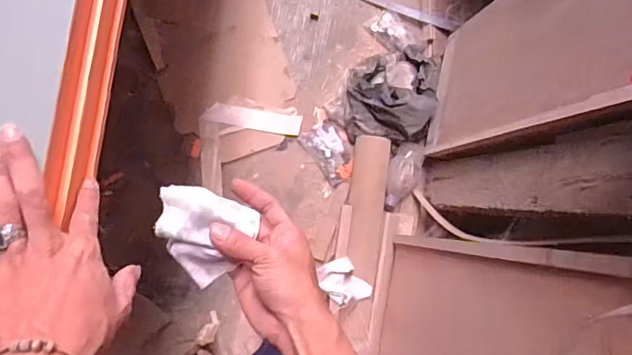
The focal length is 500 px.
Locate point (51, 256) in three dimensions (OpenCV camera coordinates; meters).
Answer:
(-0.199, 0.059, 0.376)

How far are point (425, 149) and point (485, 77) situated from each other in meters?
0.280

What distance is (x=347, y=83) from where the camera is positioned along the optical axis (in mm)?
1349

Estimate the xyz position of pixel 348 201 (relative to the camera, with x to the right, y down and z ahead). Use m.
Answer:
(0.086, 0.064, 1.322)

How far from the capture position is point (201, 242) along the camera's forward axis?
1.499 ft

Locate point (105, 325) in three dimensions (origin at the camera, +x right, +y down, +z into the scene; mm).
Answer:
(-157, 111, 374)

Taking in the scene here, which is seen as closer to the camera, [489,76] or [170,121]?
[489,76]

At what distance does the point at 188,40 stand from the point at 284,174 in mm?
431

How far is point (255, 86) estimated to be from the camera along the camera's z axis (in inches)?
52.94

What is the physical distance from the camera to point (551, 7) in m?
0.864

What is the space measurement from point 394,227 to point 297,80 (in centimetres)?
47.2

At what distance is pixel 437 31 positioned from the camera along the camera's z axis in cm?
137.8

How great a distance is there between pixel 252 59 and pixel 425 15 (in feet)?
1.600

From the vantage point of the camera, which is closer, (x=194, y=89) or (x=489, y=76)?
(x=489, y=76)

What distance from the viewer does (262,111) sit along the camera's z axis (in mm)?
1337

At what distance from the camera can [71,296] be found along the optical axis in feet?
1.198

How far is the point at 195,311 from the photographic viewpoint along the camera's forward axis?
1274mm

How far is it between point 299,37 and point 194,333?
0.824m

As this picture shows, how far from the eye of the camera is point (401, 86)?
1.316 m

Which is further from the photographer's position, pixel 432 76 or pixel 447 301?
pixel 432 76

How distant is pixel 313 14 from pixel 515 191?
0.751 meters
